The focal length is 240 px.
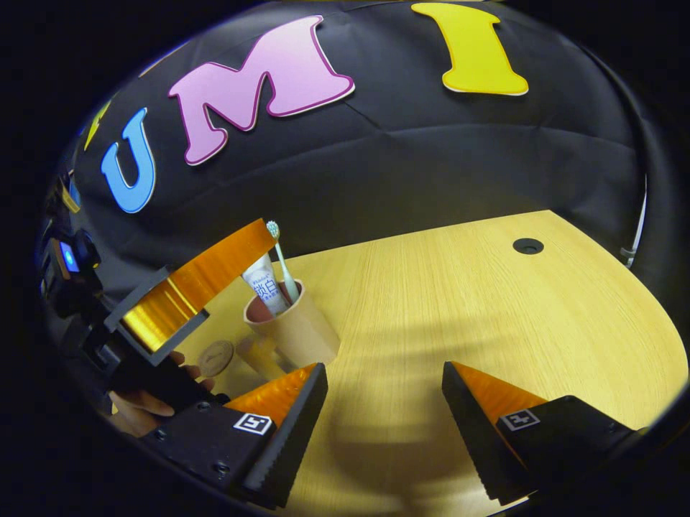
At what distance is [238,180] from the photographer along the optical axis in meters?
0.409

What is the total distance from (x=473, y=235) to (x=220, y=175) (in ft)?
1.675

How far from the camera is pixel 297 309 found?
7.97 inches

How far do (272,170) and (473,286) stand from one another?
1.305 feet

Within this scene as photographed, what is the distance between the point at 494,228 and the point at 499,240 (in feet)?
0.168

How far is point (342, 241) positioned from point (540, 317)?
1.346ft

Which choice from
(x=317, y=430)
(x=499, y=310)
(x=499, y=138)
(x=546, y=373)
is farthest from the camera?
(x=499, y=138)

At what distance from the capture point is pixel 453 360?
175 millimetres

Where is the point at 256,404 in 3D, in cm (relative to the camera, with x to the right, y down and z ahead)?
(-4.8, 8.1, 8.7)

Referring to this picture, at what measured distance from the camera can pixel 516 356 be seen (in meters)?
0.145

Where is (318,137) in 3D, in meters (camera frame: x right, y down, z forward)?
(-0.053, -0.231, 0.339)

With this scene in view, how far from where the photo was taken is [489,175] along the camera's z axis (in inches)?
13.10

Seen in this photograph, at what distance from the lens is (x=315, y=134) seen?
0.335 meters

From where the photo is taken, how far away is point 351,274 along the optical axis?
0.392 meters

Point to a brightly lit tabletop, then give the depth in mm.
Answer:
[466,301], 234 mm

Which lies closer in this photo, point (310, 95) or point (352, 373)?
point (352, 373)

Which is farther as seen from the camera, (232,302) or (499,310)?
(232,302)

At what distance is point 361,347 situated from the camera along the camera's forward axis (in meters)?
0.235
